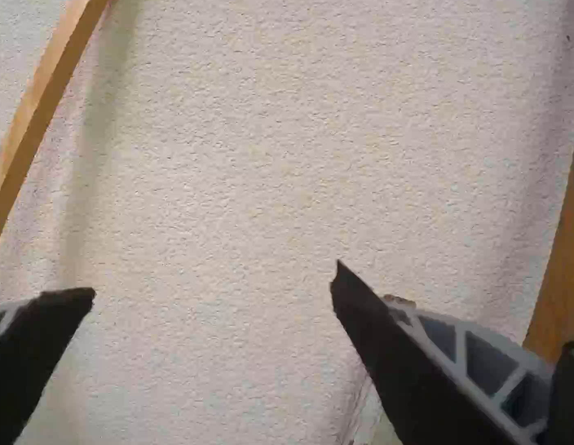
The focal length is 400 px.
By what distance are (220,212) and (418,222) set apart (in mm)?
140

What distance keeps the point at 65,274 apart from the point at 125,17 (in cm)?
22.4

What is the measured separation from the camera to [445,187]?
11.09 inches

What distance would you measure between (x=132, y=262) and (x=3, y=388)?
0.248m

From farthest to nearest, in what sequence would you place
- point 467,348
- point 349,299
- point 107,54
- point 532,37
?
1. point 107,54
2. point 532,37
3. point 349,299
4. point 467,348

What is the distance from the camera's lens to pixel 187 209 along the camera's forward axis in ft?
0.983

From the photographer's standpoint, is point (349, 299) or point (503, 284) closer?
point (349, 299)

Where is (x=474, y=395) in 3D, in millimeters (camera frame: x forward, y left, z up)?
(71, -33, -30)

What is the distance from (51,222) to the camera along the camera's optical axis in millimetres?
311

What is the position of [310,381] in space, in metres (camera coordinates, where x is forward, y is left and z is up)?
(0.302, -0.020, -0.118)

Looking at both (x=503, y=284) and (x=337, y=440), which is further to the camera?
(x=337, y=440)

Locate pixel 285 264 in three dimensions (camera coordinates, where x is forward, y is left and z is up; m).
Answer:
(0.297, 0.000, -0.031)

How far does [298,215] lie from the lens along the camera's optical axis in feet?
0.960

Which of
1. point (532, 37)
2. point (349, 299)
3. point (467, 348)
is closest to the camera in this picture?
point (467, 348)

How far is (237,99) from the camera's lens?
28.9 centimetres

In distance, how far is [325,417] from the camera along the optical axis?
30.3 centimetres

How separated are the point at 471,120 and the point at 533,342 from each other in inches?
5.73

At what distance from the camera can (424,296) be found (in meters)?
0.289

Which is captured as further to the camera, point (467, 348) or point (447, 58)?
point (447, 58)

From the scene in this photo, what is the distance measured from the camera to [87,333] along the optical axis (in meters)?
0.316

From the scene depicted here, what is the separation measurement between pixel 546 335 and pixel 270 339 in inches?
6.93

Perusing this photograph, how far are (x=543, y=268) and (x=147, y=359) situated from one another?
300 millimetres

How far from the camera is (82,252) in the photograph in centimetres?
31.1
